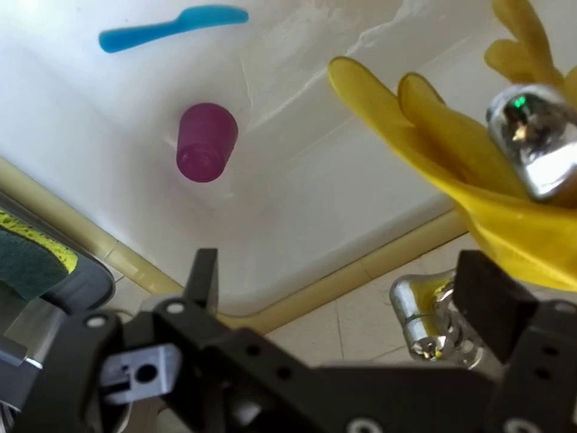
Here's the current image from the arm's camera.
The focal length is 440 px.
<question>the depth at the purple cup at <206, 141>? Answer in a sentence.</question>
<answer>It's roughly 509 mm from the lens.</answer>
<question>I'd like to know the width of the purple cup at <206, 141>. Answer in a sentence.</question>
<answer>That'd be about 71 mm.</answer>
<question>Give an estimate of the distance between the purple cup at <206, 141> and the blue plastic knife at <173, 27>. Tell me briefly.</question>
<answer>Straight line: 134 mm.</answer>
